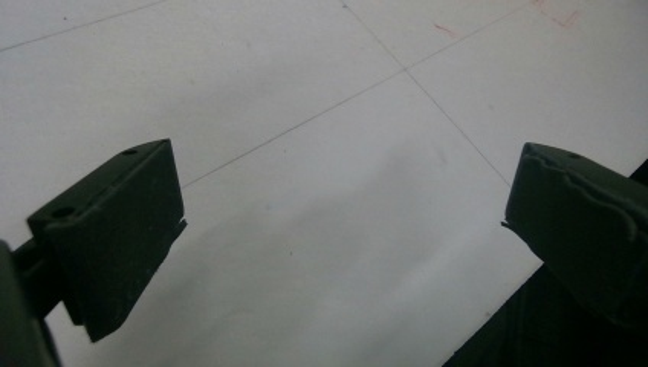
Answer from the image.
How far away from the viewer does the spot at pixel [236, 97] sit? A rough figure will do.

15 centimeters

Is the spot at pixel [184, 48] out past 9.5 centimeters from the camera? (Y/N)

Y

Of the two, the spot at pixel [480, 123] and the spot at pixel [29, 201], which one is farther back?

the spot at pixel [480, 123]

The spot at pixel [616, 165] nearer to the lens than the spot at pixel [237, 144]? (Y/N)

N

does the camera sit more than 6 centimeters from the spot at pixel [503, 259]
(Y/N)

Y

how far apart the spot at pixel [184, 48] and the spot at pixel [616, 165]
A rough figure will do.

22 centimeters

